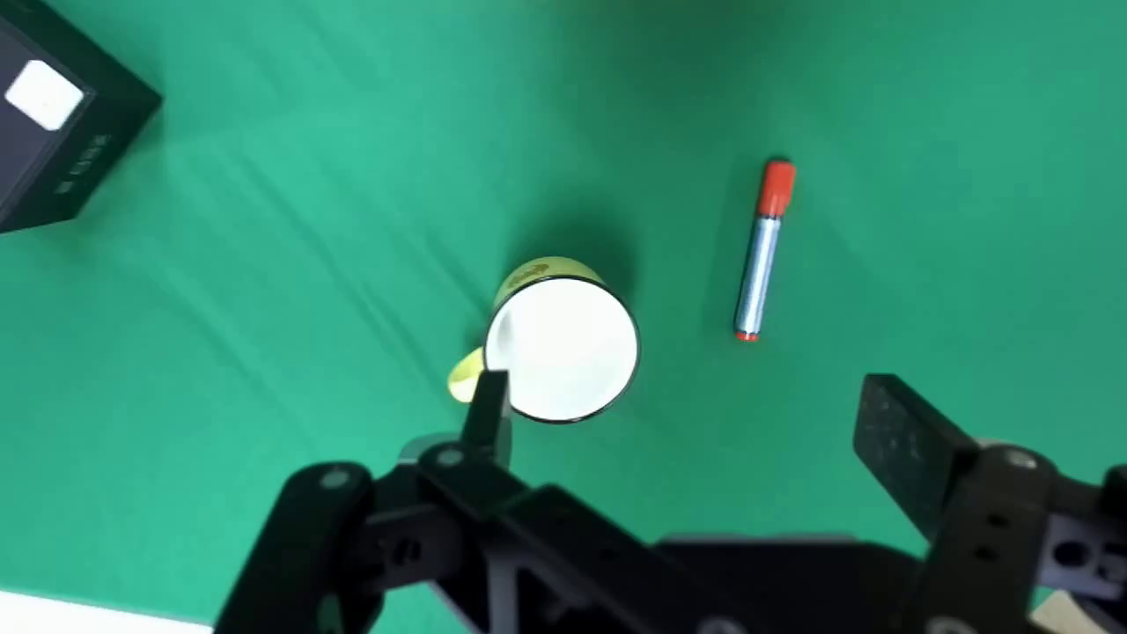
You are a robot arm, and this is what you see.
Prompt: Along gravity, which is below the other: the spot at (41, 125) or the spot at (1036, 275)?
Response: the spot at (1036, 275)

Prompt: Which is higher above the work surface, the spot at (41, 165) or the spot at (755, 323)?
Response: the spot at (41, 165)

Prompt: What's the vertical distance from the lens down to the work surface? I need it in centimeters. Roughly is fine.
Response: 45 centimeters

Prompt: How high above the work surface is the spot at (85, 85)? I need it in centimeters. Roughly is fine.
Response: 7 centimeters

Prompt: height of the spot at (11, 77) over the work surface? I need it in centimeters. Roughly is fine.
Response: 8 centimeters

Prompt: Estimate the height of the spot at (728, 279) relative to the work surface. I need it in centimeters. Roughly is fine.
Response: 0 centimeters

